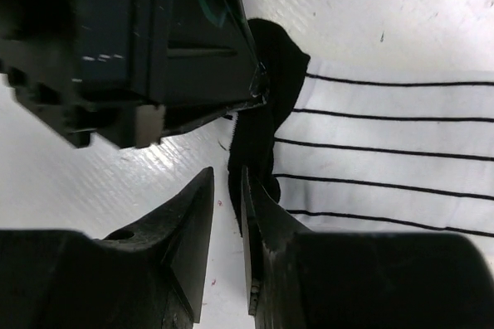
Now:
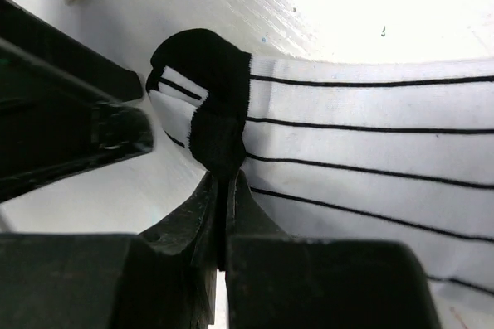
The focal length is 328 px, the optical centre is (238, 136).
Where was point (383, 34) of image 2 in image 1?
[381, 40]
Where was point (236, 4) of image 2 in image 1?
[262, 3]
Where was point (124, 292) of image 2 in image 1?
on the gripper
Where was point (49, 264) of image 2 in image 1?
on the gripper
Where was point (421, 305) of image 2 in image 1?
on the gripper
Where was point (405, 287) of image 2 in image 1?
on the gripper
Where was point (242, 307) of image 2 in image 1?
on the gripper
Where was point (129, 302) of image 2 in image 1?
on the gripper
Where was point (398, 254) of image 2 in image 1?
on the gripper
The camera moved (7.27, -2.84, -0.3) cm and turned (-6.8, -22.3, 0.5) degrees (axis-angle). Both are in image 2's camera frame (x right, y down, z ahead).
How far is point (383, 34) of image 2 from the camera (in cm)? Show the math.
In image 1: (381, 40)
Lens distortion: small
Corrected for the turn = (381, 40) rotated by (6.8, 22.3, -0.5) degrees = (590, -47)
Disparity in x = 590 - 383 = 207 px
Pixels from centre = 590 - 238 = 352 px
Depth = (focal length · move right - pixels from centre · move ahead) / disparity = (328 · 7.27 - 352 · (-0.3)) / 207 = (2384.56 - (-105.6)) / 207 = 2490.16 / 207 = 12.0 cm
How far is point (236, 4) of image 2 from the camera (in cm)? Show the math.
In image 1: (262, 3)
Lens distortion: small
Corrected for the turn = (262, 3) rotated by (6.8, 22.3, -0.5) degrees = (406, -65)
Disparity in x = 406 - 236 = 170 px
Pixels from centre = 406 - 238 = 168 px
Depth = (focal length · move right - pixels from centre · move ahead) / disparity = (328 · 7.27 - 168 · (-0.3)) / 170 = (2384.56 - (-50.4)) / 170 = 2434.96 / 170 = 14.3 cm
